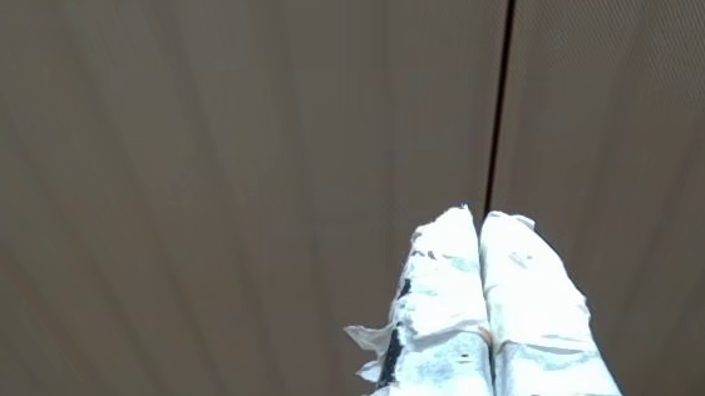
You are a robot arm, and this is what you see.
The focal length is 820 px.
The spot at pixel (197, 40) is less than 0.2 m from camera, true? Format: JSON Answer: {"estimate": false}
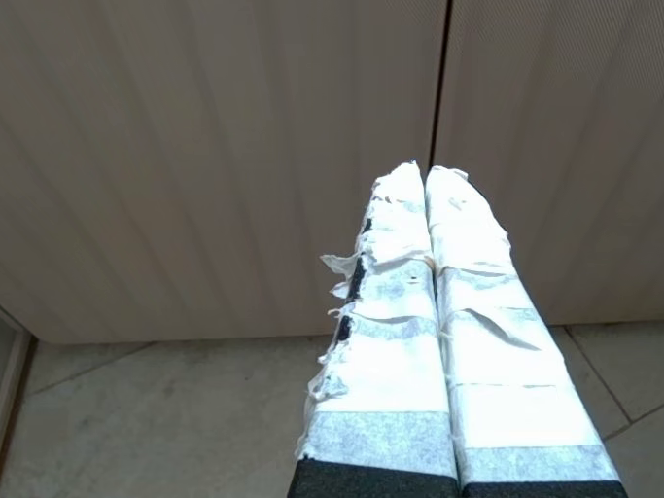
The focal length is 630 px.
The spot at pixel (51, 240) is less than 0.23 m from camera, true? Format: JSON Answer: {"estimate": false}
